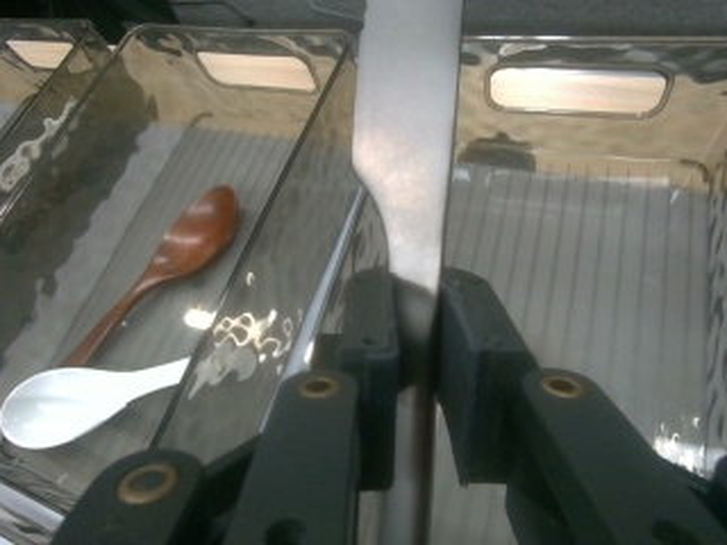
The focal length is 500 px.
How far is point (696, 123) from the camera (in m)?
0.237
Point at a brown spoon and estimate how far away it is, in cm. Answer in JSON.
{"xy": [198, 237], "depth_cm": 28.6}
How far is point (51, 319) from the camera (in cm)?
30.1
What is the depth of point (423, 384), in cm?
9.2
